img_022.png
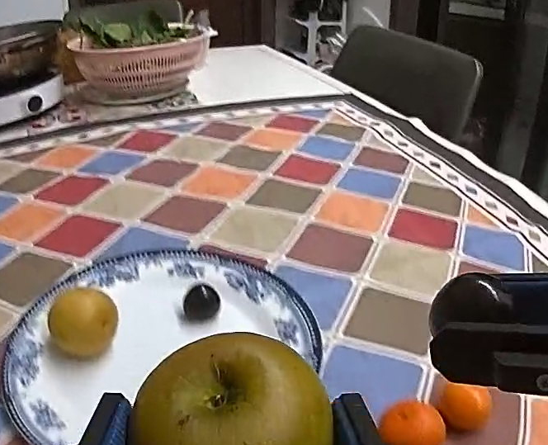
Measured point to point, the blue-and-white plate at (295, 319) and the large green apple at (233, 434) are 10.3 in apart.
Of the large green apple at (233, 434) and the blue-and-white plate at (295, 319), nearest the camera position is the large green apple.
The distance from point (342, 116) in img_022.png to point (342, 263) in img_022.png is 16.0 in.
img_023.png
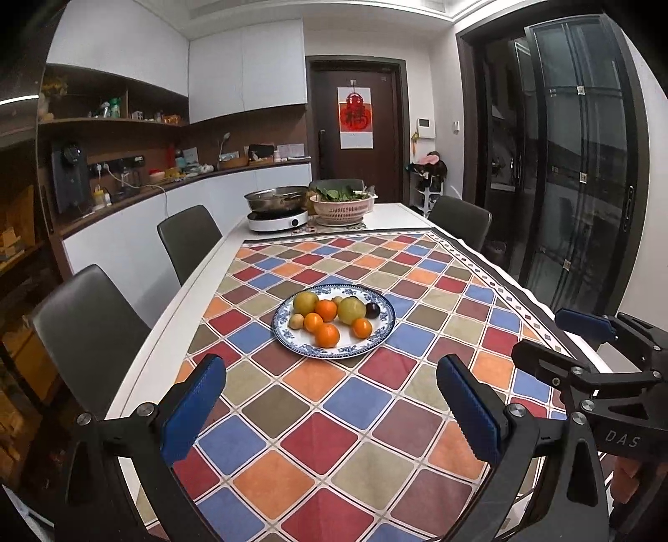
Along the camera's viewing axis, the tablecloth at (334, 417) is 11.4 in out.
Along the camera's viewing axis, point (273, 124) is 76.9 in out.
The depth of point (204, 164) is 79.5 in.
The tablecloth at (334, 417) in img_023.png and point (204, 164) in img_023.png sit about 97.1 in from each other.
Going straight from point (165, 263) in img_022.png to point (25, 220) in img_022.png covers 7.6 in.
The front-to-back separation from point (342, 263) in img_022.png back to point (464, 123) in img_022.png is 13.6 in.
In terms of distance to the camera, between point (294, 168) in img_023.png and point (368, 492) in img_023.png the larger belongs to point (294, 168) in img_023.png.
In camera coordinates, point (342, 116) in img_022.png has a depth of 30.9 in.
